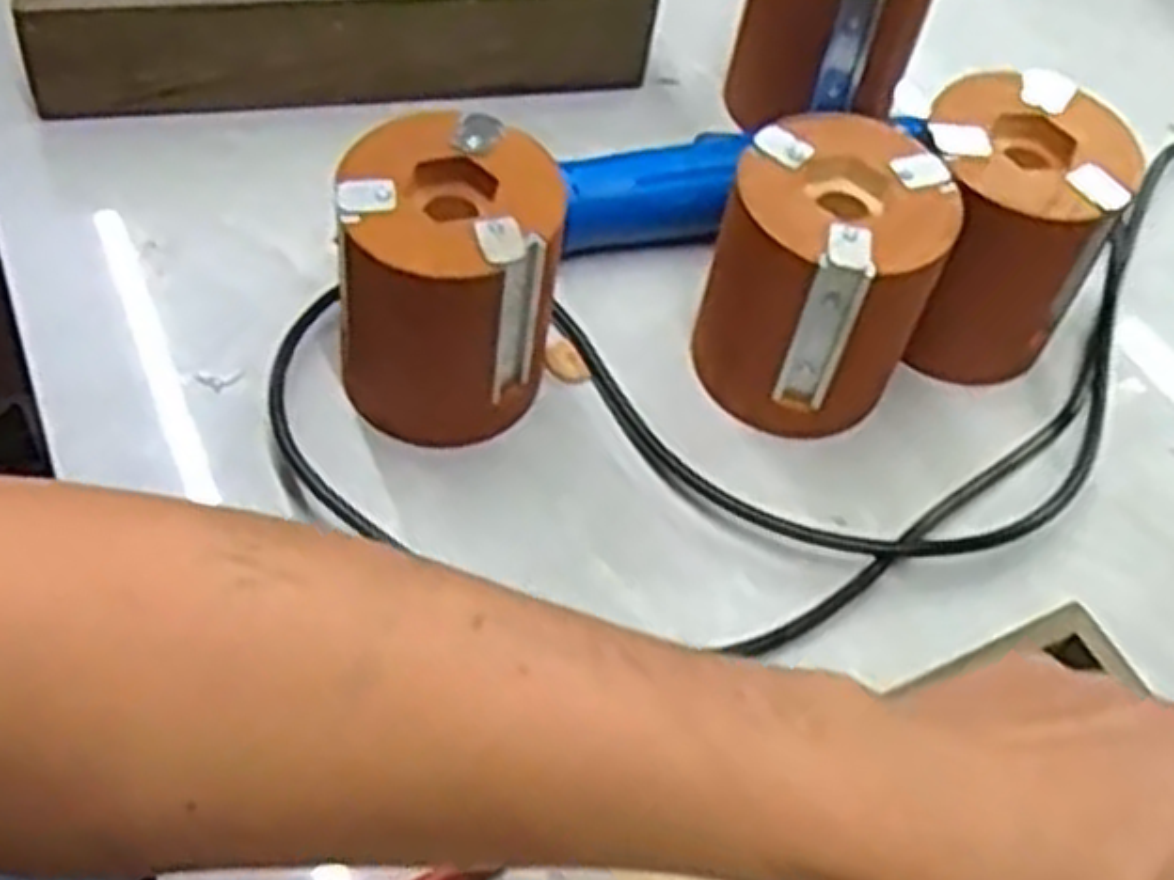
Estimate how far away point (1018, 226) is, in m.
0.503
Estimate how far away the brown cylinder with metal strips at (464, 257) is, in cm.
50.0
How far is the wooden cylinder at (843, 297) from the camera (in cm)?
51.8
